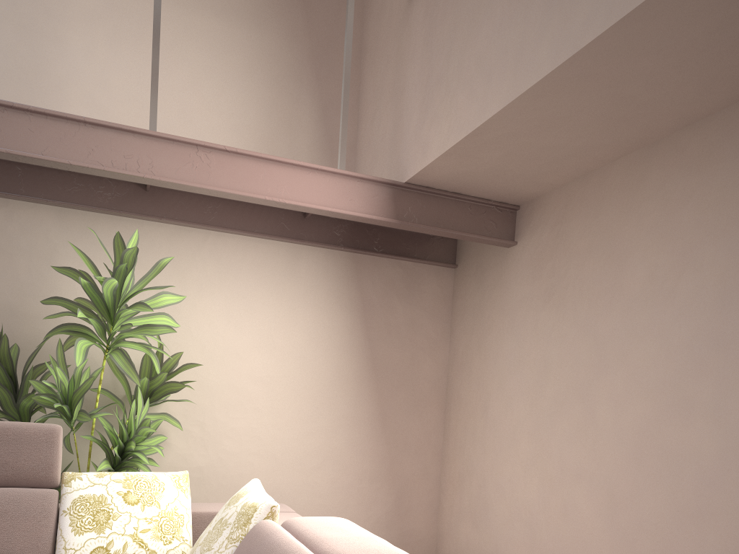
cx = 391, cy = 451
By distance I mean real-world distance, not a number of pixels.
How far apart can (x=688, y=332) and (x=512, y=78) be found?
1.14 metres

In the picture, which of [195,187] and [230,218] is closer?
[195,187]

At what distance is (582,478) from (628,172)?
4.38ft

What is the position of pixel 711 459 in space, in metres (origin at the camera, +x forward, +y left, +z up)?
(2.34, -1.14, -0.03)

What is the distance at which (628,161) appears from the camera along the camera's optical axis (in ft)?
9.14

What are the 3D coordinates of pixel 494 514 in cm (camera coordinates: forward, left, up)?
(369, -58, -36)

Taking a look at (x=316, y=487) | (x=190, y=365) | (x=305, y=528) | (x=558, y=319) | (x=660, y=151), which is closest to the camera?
(x=305, y=528)

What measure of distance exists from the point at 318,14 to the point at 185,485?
2981 mm

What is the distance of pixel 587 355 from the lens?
2.99 meters

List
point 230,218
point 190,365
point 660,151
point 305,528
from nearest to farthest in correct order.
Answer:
point 305,528, point 660,151, point 190,365, point 230,218

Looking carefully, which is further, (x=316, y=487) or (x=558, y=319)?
(x=316, y=487)

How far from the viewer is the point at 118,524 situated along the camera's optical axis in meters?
2.56

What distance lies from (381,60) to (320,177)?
1.04 m

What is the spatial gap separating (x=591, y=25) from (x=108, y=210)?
2.53m

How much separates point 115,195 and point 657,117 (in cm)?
266

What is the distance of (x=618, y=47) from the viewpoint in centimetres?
200

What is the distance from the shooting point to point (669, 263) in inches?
101

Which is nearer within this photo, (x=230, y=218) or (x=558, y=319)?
(x=558, y=319)

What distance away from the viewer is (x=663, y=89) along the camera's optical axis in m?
2.23

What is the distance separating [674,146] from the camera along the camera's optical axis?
2.55 metres

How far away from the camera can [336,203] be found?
3.20m

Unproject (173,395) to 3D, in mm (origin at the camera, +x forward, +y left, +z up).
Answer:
(3660, 1220, 314)

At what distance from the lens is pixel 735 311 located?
2.27 m
